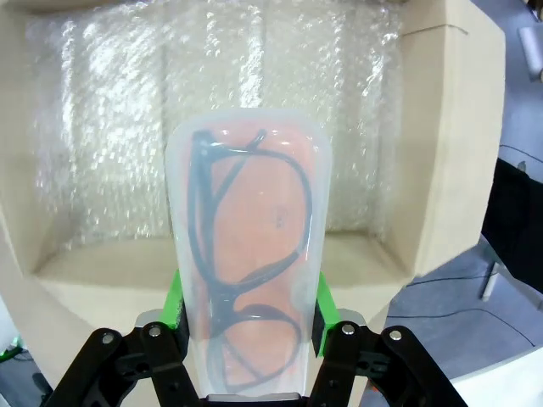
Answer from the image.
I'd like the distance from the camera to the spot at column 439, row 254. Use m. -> 0.248m
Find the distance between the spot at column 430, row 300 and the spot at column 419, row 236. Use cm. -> 161.2cm
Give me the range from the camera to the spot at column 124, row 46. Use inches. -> 9.3in
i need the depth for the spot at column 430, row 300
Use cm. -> 155.0cm
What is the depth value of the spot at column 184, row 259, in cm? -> 11.1cm
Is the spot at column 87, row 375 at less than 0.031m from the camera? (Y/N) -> N
